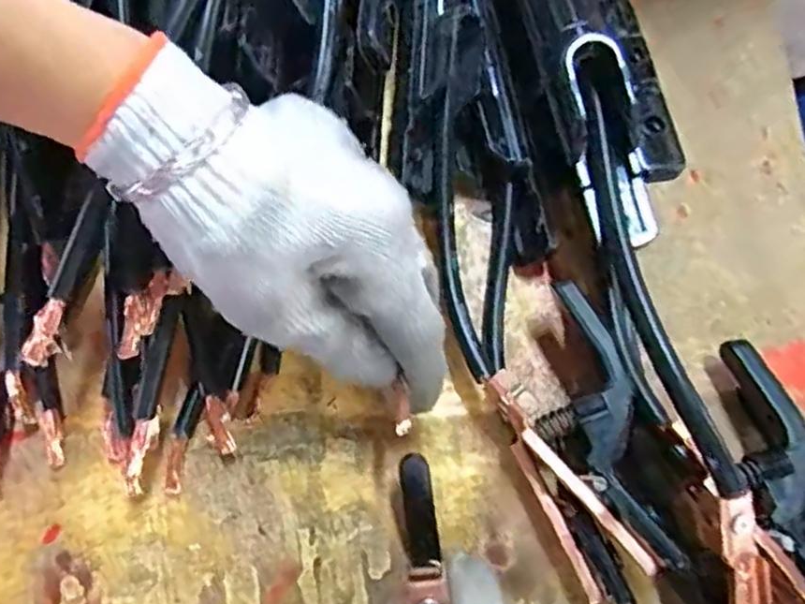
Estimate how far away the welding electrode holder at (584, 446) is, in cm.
28.3
